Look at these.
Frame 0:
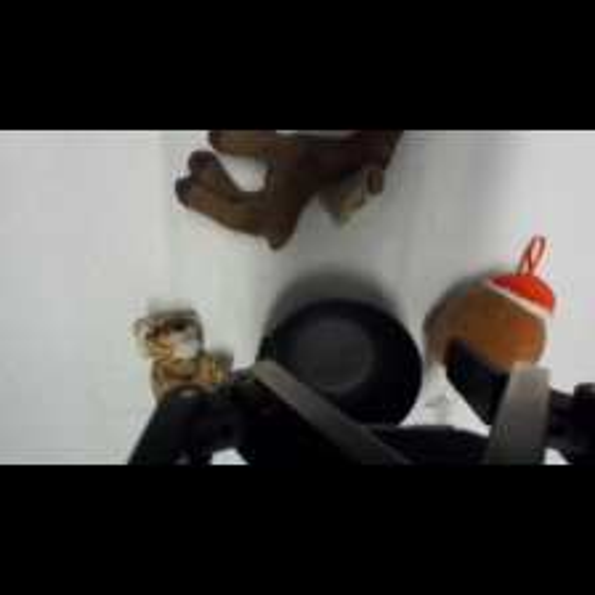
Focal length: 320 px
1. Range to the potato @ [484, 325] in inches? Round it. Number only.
12
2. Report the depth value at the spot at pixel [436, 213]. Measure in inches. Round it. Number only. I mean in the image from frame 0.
14
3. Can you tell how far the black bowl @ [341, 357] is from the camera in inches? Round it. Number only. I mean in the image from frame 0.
15
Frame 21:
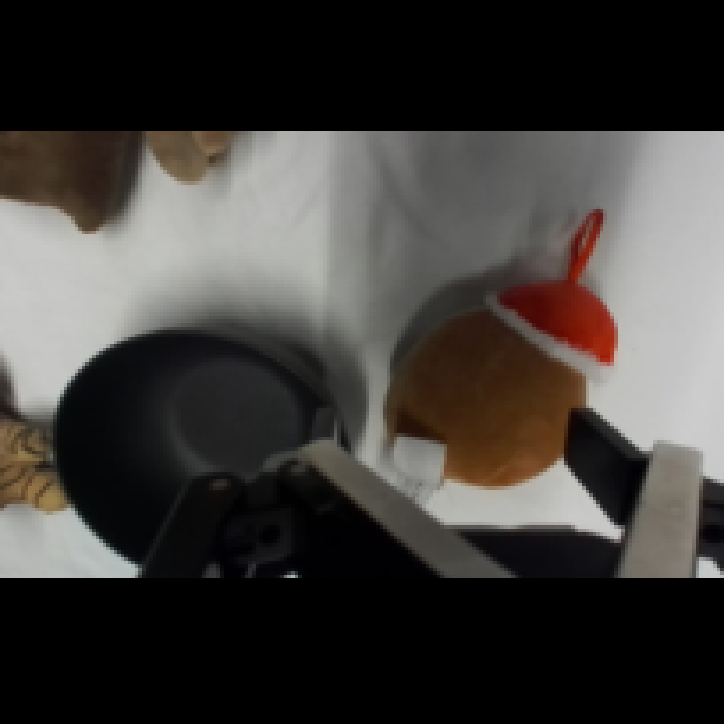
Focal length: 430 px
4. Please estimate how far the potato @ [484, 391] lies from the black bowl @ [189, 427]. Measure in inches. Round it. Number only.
8
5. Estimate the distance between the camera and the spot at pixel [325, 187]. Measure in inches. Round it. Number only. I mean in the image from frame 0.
13
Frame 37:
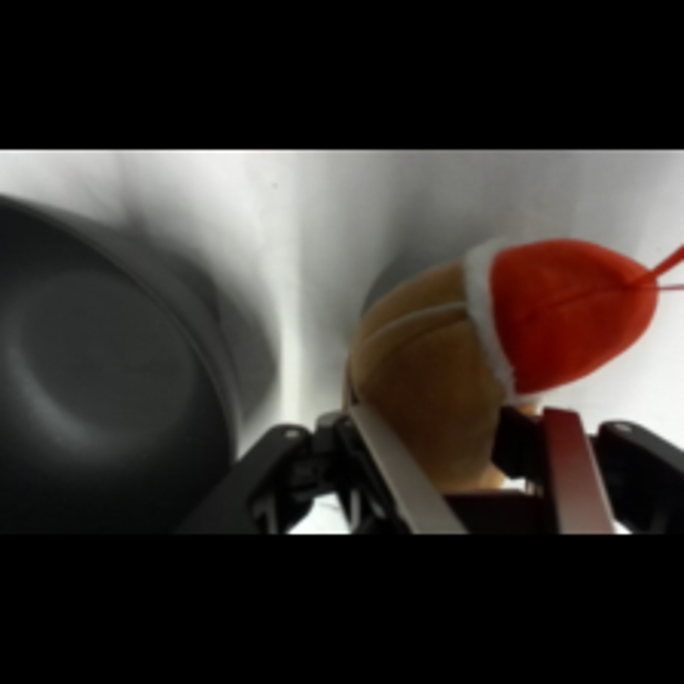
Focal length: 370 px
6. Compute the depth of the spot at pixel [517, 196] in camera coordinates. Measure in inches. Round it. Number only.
6
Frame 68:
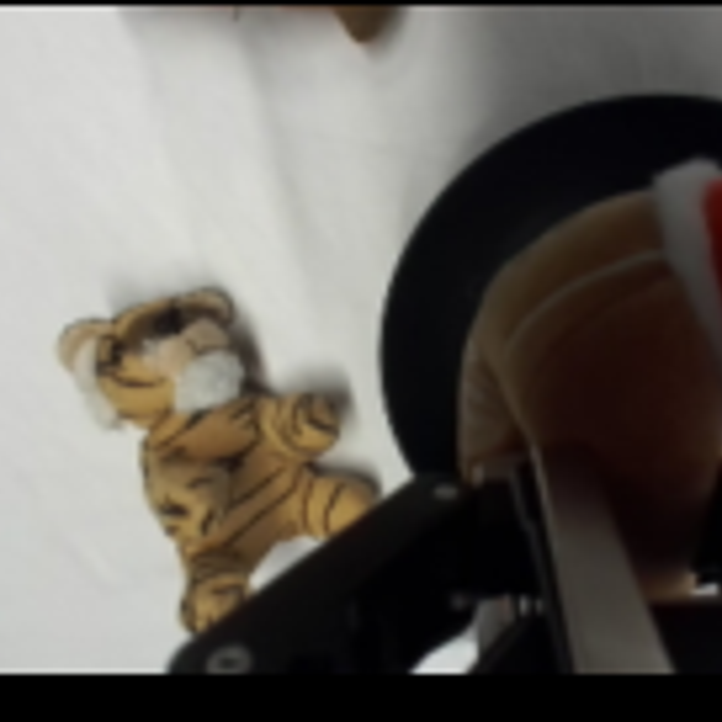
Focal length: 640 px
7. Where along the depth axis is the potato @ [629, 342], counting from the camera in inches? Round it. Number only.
4
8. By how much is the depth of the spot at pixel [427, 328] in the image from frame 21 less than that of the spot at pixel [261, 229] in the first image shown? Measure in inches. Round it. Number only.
2
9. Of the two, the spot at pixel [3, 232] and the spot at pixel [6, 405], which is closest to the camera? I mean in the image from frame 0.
spot at pixel [3, 232]
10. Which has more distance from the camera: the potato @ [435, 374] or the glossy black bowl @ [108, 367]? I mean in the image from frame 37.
glossy black bowl
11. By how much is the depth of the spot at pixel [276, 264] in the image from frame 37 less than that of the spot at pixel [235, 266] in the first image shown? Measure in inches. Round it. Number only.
8
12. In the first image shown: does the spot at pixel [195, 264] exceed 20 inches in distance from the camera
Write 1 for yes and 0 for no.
0
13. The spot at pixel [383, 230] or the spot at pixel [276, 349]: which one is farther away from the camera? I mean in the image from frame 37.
spot at pixel [276, 349]
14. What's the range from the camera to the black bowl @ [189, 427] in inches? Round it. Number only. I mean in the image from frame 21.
12
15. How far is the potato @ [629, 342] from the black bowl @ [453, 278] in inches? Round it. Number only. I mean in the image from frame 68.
5
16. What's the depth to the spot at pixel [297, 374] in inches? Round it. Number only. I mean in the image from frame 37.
7
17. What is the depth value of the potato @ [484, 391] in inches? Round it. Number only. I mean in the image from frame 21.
8
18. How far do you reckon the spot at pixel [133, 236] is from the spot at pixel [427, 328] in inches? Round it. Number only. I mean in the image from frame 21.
7
